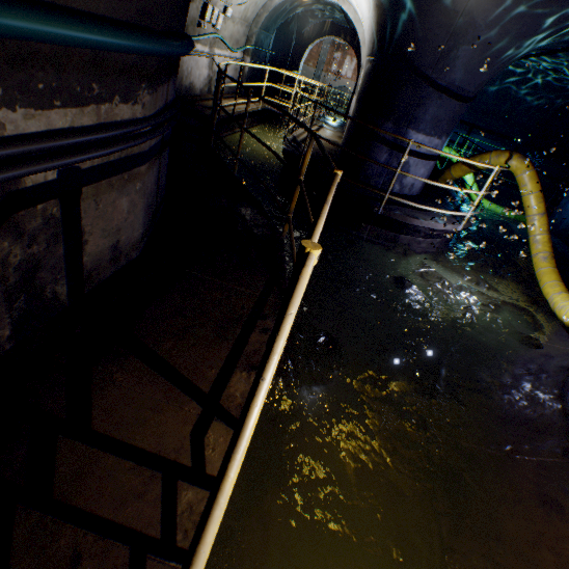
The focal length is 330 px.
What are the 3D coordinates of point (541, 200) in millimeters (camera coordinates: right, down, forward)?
(5660, -1840, 6886)

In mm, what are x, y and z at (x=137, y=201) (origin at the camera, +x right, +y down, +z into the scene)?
(-1135, -649, 2626)

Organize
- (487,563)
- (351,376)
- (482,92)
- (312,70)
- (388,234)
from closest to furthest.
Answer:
(487,563) < (351,376) < (388,234) < (482,92) < (312,70)

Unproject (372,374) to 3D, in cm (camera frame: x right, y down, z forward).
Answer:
(106, 106, 396)

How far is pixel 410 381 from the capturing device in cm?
403

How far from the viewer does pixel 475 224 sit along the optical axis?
944 cm

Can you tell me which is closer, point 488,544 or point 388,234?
point 488,544

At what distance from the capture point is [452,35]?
5.14 m

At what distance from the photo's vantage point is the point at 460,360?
172 inches

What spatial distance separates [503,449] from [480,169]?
6756 millimetres

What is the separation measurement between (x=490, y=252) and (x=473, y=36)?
4656mm

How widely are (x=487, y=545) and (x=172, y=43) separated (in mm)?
4284

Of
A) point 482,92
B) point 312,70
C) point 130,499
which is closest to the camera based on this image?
point 130,499

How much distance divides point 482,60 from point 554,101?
30.3 feet

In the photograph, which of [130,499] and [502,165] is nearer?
[130,499]

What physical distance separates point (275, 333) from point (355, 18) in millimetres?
13137

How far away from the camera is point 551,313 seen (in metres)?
6.04

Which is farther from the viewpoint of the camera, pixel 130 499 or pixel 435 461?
pixel 435 461

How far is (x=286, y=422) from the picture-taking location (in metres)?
3.19

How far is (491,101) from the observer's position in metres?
12.2

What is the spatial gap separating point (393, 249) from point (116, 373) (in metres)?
5.50

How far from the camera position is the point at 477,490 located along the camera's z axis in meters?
2.96

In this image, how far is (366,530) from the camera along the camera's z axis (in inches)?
104
